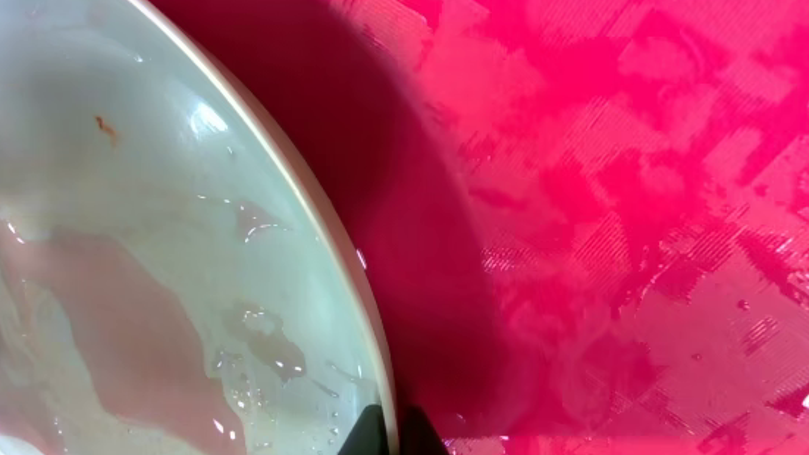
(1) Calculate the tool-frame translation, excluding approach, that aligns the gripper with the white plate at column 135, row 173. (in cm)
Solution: left: 5.0 cm; up: 4.7 cm
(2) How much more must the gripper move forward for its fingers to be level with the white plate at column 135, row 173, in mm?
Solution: 18 mm
